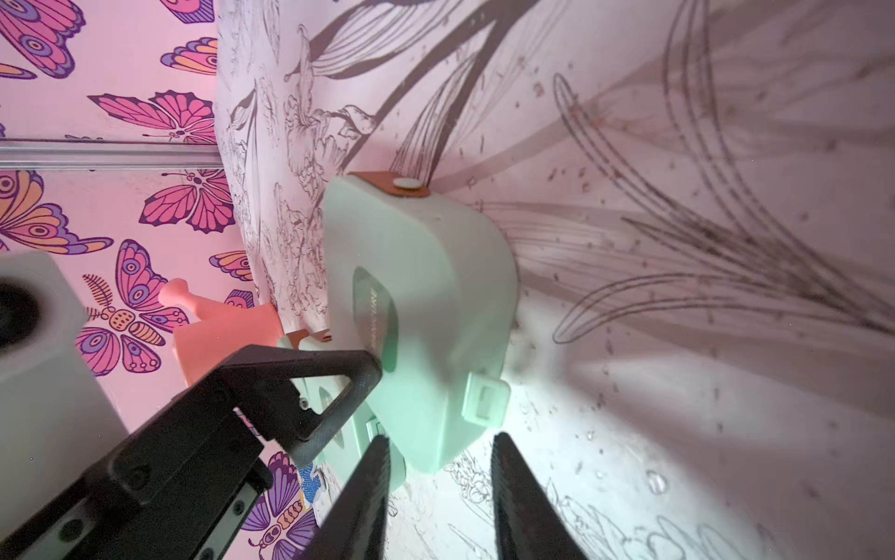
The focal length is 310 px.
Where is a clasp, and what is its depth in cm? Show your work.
Pixel: (484, 400)
Opposite edges: (480, 425), (490, 377)
Apparent size = sqrt((490 - 480)**2 + (425 - 377)**2) = 49 px
Physical size ~ 1.6 cm
Distance from the camera = focal length * physical size / apparent size = 310 * 1.6 / 49 = 10.1 cm
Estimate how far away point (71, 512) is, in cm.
10.4
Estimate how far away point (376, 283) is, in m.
0.132
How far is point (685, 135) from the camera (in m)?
0.067
